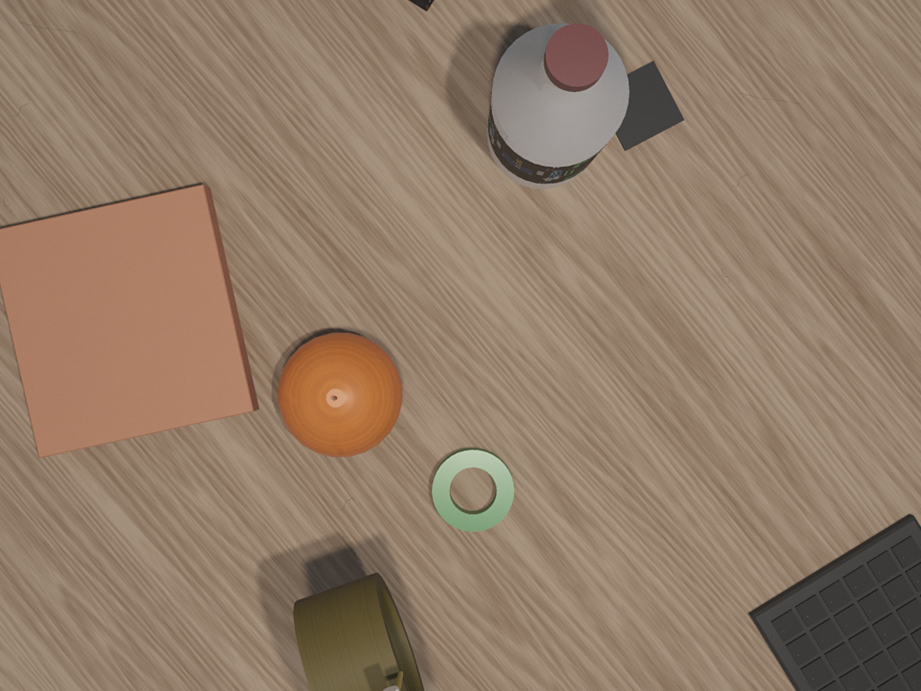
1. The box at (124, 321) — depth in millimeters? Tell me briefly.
Approximately 963 mm.
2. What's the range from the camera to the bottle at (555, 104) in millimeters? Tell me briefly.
Somewhere near 747 mm.
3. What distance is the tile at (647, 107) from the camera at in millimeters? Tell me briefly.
Roughly 983 mm.
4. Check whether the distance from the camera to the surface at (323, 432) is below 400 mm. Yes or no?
no
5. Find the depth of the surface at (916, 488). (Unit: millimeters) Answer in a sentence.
I'd estimate 992 mm.
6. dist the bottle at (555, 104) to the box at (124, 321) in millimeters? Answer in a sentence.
It comes to 364 mm.
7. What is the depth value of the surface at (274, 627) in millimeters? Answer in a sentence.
The depth is 995 mm.
